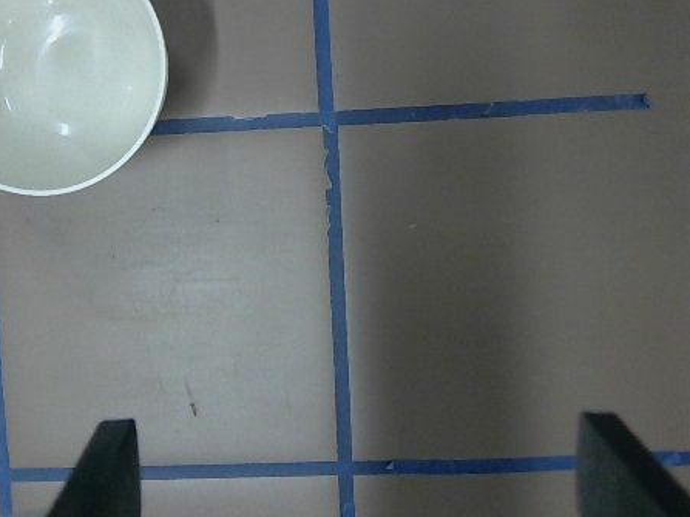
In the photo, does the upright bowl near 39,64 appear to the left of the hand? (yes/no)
yes
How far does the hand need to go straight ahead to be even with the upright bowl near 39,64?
12.8 inches
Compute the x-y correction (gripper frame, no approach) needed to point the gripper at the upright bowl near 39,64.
7.2 inches left, 3.8 inches up
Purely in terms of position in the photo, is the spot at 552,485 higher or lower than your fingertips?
lower
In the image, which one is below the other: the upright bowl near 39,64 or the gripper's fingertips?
the gripper's fingertips
